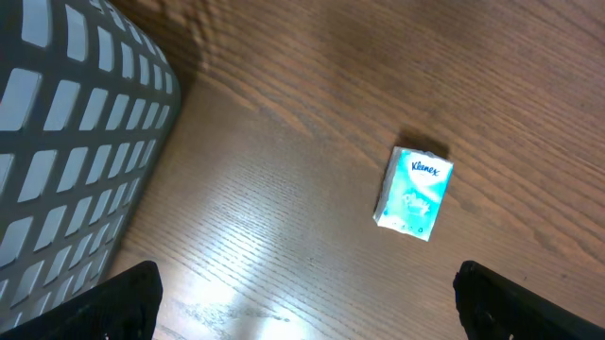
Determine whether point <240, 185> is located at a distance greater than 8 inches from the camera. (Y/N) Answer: Y
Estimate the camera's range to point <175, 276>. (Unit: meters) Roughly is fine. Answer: 0.32 meters
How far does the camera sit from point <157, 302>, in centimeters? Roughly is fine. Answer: 10 centimeters
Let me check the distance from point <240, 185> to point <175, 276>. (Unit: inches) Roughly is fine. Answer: 5 inches
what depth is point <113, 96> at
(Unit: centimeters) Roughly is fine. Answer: 17 centimeters
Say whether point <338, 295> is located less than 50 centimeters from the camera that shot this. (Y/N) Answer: Y
